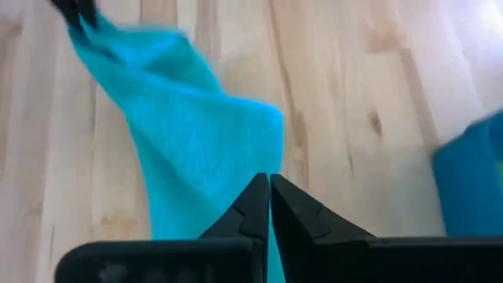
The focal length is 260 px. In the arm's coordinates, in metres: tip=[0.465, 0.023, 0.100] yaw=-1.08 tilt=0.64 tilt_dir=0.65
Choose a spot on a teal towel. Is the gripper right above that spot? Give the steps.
Teal towel: pixel (207, 134)
Going straight down, the gripper lands at: (278, 197)
Offset right in the picture ≈ -0.057 m
Offset up in the picture ≈ 0.051 m
Picture right, in the arm's axes = (cos(yaw), sin(yaw)) = (cos(-1.08), sin(-1.08)) = (0.471, -0.882)
Picture up, in the arm's axes = (-sin(yaw), cos(yaw)) = (0.882, 0.471)
Move = offset right × picture right + offset up × picture up = -0.057 × (0.471, -0.882) + 0.051 × (0.882, 0.471) = (0.018, 0.074) m
Target = tip + move = (0.465, 0.023) + (0.018, 0.074) = (0.483, 0.097) m
Distance to move = √(0.018² + 0.074²) = 0.076 m
Lined up (within 0.02 m)? 0.076 ≥ 0.02, so no
